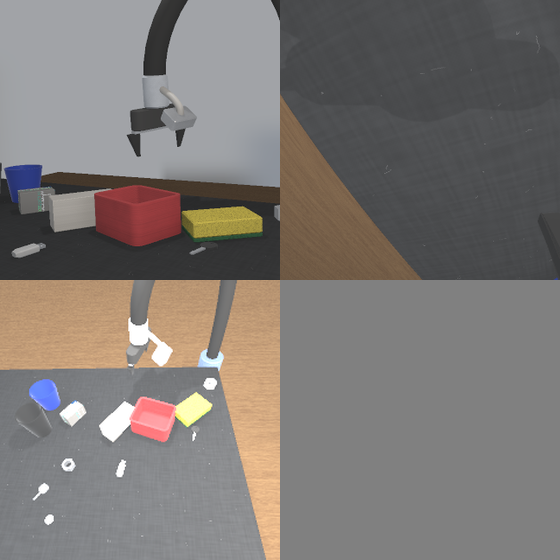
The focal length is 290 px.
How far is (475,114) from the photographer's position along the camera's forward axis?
0.196 meters

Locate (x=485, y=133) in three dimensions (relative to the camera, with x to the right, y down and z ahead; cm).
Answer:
(4.7, -0.5, 20.3)

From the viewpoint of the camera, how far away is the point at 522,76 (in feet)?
0.576

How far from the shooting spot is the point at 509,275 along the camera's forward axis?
1.034 ft

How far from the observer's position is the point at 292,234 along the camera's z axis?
1830mm

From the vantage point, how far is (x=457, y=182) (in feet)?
0.764

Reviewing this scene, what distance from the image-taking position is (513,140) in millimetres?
204

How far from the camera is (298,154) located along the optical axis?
138.1 centimetres

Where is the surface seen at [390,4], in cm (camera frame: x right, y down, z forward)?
(-1.7, -8.1, 15.8)

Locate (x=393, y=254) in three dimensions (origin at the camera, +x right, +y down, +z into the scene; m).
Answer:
(-0.176, 0.761, 1.809)

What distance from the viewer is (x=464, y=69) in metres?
0.178

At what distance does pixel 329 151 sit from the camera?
22.7 centimetres
